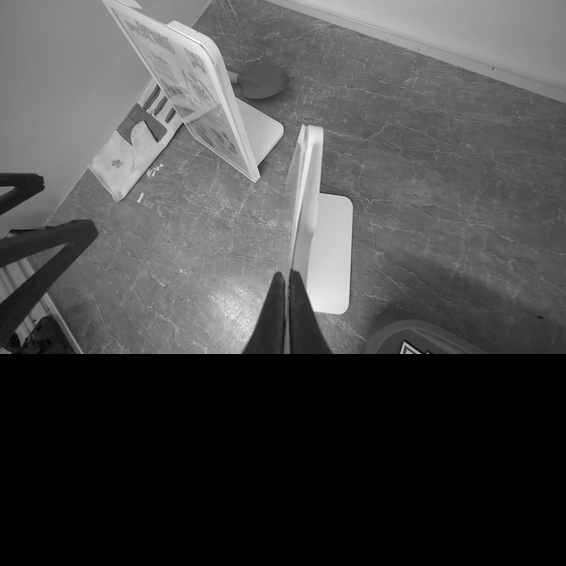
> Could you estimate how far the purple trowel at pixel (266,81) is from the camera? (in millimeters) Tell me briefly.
The camera sees the purple trowel at pixel (266,81) at a depth of 376 millimetres.
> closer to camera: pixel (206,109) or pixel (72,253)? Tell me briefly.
Comparing pixel (206,109) and pixel (72,253), the smaller distance from the camera belongs to pixel (72,253).
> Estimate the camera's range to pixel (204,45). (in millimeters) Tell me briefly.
The camera sees pixel (204,45) at a depth of 152 millimetres.
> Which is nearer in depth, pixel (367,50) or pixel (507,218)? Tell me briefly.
Measured from the camera, the closer of pixel (367,50) and pixel (507,218) is pixel (507,218).
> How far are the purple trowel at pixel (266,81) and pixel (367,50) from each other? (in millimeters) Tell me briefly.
From the purple trowel at pixel (266,81) to pixel (367,50) it is 191 millimetres.
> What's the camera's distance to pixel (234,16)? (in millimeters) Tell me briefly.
From the viewpoint of this photo, pixel (234,16) is 452 millimetres away.
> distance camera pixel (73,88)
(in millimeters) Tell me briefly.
Looking through the camera, pixel (73,88) is about 388 millimetres away.
